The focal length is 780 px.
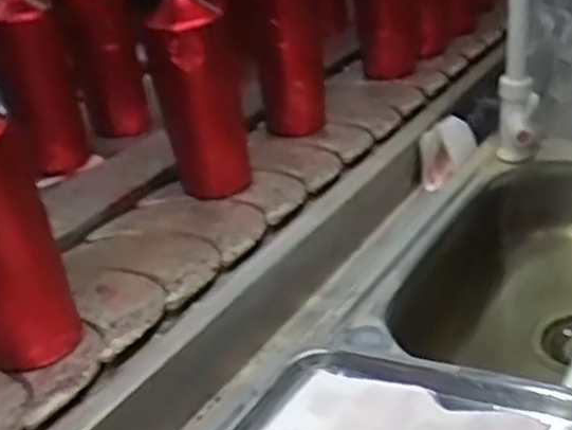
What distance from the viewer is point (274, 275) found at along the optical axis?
2.373 feet

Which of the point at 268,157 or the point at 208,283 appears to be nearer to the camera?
the point at 208,283

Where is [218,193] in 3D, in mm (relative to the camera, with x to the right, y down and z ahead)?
(-71, -21, 864)

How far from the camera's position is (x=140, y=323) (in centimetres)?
63.8

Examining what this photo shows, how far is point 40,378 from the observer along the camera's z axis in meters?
0.612

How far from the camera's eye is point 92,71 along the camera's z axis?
106.2 centimetres

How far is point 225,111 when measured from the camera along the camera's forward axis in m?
0.835

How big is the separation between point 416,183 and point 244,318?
12.44 inches

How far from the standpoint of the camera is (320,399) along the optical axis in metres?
0.554

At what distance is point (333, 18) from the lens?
135.9cm

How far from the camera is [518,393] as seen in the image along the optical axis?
1.696ft

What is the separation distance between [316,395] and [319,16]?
3.058 feet

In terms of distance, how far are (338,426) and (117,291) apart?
0.893 feet

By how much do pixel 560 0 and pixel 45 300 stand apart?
780mm

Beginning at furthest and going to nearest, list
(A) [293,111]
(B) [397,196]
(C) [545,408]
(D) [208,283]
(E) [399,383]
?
(A) [293,111]
(B) [397,196]
(D) [208,283]
(E) [399,383]
(C) [545,408]

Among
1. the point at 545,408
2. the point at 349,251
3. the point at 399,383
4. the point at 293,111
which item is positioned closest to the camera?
the point at 545,408

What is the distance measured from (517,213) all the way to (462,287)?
0.357 feet

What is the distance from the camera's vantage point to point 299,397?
556mm

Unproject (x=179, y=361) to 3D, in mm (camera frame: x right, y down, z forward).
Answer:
(-82, 114, 608)

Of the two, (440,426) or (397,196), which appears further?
(397,196)

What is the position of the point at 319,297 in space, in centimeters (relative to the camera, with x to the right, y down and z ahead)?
(3.4, 8.1, 77.3)

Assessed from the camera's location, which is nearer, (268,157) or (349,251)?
(349,251)

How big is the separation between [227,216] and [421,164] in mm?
260
